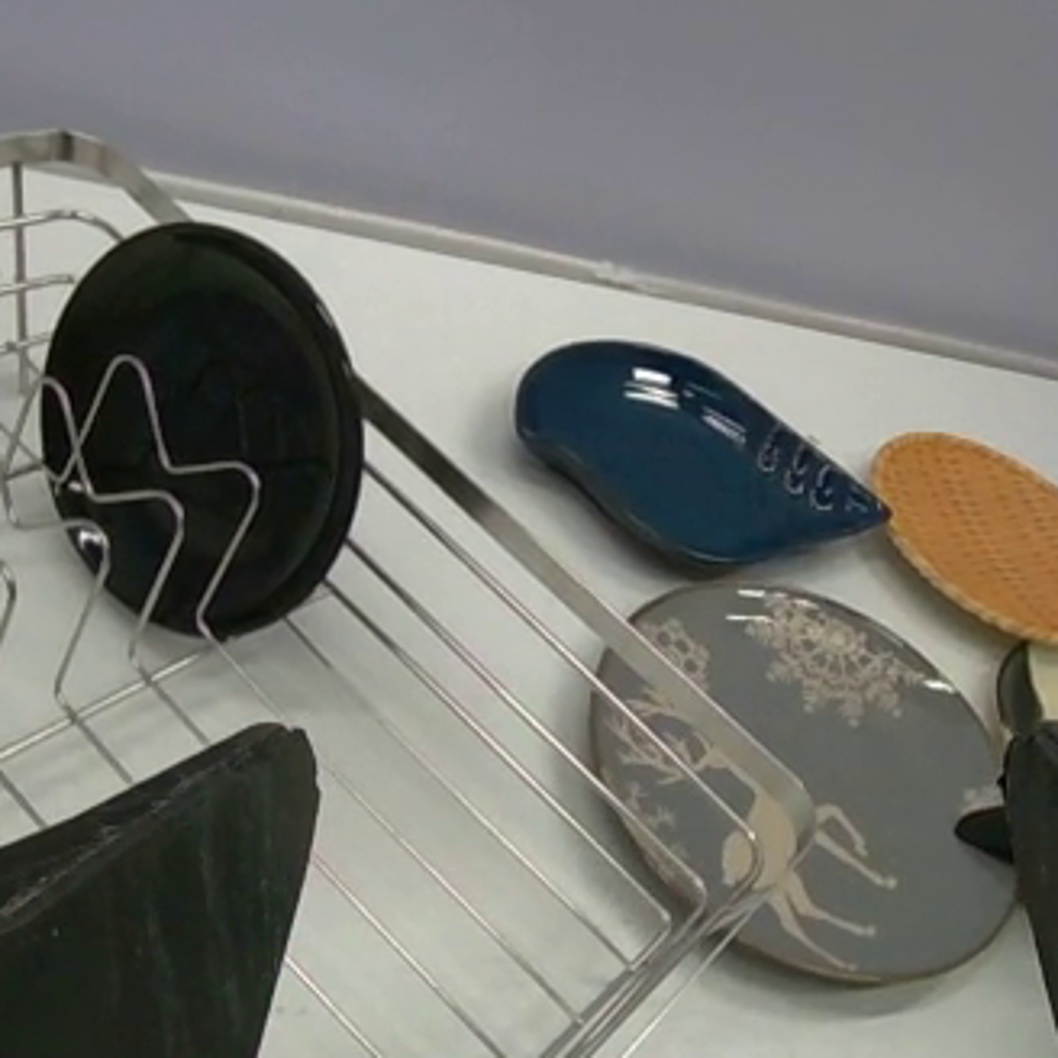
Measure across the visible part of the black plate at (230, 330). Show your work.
Real span ≈ 14.2 cm
Opposite edges: (203, 224), (203, 627)
Span in pixels = 627 − 224 = 403 px
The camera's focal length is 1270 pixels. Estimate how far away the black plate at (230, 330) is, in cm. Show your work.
Distance = focal length × real span ÷ span in pixels = 1270 × 14.2 ÷ 403 = 44.7 cm
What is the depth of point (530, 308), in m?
0.746
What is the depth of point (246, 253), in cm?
43.1
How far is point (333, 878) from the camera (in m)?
0.433
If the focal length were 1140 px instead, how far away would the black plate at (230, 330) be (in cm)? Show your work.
Distance = focal length × real span ÷ span in pixels = 1140 × 14.2 ÷ 403 = 40.2 cm
